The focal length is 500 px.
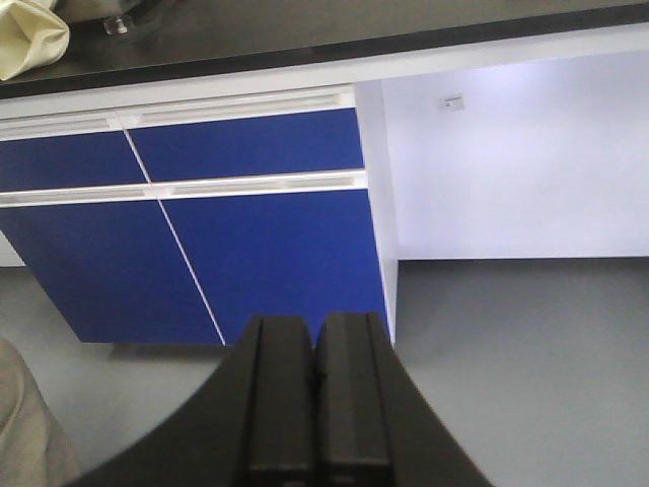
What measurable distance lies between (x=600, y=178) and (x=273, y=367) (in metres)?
1.190

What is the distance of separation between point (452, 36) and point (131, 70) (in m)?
0.461

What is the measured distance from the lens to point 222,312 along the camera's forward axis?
3.583ft

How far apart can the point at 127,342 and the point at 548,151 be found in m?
1.071

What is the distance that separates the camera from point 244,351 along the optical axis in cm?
9.5

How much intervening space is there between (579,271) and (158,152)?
102.2 cm

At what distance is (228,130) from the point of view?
2.617 ft

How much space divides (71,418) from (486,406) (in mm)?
924

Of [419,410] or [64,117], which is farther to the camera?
[64,117]

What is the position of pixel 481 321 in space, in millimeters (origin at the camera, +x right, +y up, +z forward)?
(390, -233, 1172)

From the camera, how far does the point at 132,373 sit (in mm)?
1231

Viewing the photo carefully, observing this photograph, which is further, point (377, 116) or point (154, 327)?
point (154, 327)

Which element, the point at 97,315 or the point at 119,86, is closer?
the point at 119,86

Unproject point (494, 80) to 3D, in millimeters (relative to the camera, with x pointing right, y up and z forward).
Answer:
(361, 284, 1006)

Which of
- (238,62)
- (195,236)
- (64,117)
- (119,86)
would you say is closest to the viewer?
(238,62)

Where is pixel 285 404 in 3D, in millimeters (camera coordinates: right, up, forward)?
(-5, -31, 85)

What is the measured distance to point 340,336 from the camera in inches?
4.06

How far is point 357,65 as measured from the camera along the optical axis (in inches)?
26.59

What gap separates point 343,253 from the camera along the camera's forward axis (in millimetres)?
920

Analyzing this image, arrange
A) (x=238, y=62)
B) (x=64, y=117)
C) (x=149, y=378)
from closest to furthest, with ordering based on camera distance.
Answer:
(x=238, y=62) < (x=64, y=117) < (x=149, y=378)

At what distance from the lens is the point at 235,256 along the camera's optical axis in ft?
3.200

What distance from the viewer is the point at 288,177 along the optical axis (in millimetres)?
837

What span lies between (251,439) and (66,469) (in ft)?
3.230
